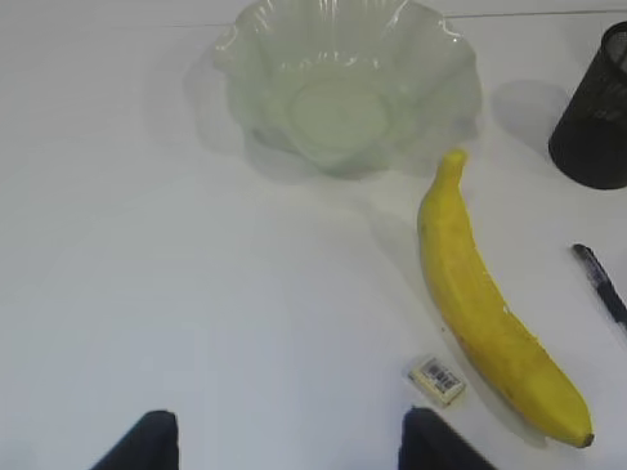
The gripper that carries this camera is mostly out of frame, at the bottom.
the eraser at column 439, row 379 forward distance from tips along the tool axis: 27.3 cm
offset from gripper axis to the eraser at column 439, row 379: right: 10.4 cm, down: 13.6 cm
